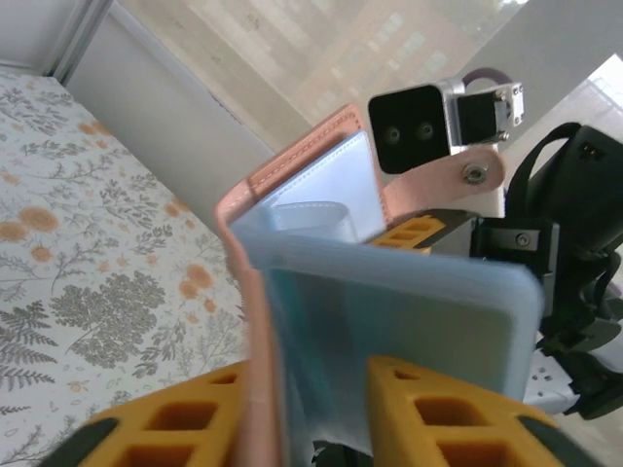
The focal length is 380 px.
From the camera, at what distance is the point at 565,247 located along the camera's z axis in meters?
0.217

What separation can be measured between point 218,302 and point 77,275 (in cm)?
19.9

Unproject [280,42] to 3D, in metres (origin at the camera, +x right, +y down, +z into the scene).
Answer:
(-0.048, -0.346, 0.688)

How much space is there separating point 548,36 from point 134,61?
733 mm

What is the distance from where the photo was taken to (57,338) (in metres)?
0.373

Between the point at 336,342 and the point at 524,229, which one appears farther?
the point at 524,229

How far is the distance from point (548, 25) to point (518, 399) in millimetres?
714

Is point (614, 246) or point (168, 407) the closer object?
point (168, 407)

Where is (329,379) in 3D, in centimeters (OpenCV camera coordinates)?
(0.6, 3.8, 10.0)

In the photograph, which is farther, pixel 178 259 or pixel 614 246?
pixel 178 259

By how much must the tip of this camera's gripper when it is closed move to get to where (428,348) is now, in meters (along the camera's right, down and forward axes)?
(0.024, -0.010, -0.012)

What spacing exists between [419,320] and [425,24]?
27.16 inches

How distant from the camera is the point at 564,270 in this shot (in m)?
0.246

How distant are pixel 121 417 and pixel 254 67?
0.734 metres

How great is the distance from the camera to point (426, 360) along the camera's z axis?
0.273 ft

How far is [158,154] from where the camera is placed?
0.780 meters

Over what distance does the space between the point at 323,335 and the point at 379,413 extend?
0.024 m

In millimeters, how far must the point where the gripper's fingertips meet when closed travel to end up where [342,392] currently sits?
12

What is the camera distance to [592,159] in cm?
20.4

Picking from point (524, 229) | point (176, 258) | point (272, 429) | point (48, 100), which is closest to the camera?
point (272, 429)

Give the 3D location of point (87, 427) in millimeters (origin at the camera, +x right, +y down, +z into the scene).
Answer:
(-36, 31, 62)

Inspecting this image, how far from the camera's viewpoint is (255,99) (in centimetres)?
72.7

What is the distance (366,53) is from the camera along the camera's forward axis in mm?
668

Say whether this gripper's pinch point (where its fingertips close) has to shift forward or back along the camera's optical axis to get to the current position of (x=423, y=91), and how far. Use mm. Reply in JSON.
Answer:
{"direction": "forward", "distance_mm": 86}

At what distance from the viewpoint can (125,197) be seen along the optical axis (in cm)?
59.5

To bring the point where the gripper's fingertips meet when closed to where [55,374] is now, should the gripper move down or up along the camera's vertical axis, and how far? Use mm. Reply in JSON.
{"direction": "down", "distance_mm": 94}

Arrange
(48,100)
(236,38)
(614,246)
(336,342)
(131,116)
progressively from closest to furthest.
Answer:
1. (336,342)
2. (614,246)
3. (48,100)
4. (236,38)
5. (131,116)
